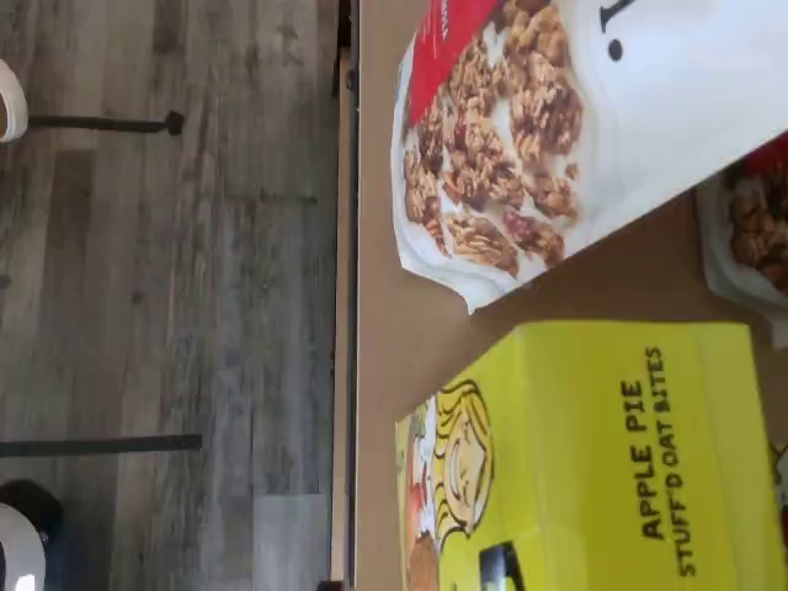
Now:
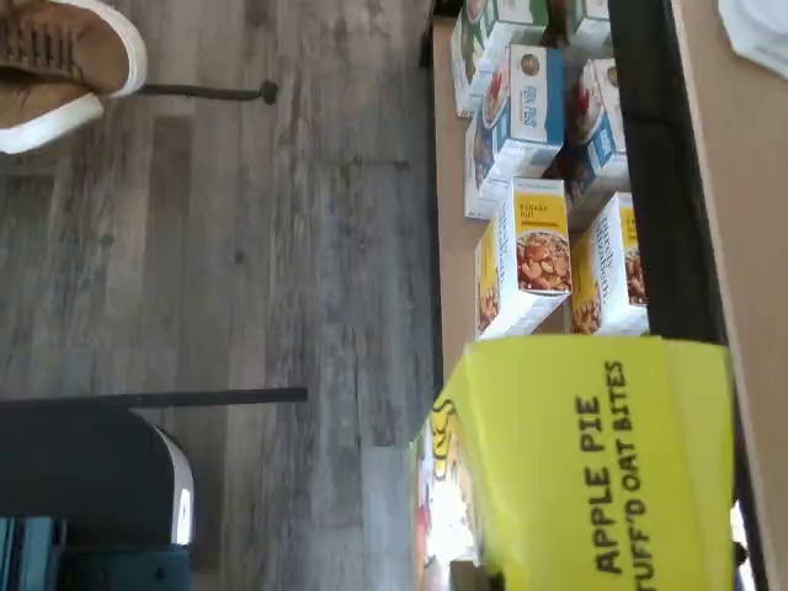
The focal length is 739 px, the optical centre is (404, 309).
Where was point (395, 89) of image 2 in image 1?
[307, 120]
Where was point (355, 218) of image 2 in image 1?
[259, 257]
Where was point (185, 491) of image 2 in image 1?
[25, 577]
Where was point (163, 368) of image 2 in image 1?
[54, 415]
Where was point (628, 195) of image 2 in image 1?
hidden
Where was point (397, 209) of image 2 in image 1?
[302, 247]
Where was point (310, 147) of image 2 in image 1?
[216, 182]
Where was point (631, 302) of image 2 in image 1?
hidden
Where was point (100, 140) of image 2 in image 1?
[2, 176]
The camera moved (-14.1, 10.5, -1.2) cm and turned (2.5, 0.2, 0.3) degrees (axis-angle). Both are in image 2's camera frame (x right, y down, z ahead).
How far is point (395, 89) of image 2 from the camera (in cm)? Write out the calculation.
In image 1: (307, 120)
Lens distortion: small
With the camera's turn undone = (307, 120) rotated by (-2.5, -0.2, -0.3) degrees = (304, 154)
Shift in x = 304 − 395 = -91 px
Pixels from centre = 304 − 404 = -100 px
Depth = (focal length × move right − pixels from centre × move ahead) / shift = (739 × (-14.1) − (-100) × (-1.2)) / (-91) = (-10419.9 − 120) / (-91) = -10539.9 / (-91) = 115.8 cm
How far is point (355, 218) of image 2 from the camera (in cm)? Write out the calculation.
In image 1: (259, 257)
Lens distortion: small
With the camera's turn undone = (259, 257) rotated by (-2.5, -0.2, -0.3) degrees = (256, 290)
Shift in x = 256 − 355 = -99 px
Pixels from centre = 256 − 404 = -148 px
Depth = (focal length × move right − pixels from centre × move ahead) / shift = (739 × (-14.1) − (-148) × (-1.2)) / (-99) = (-10419.9 − 177.6) / (-99) = -10597.5 / (-99) = 107.0 cm
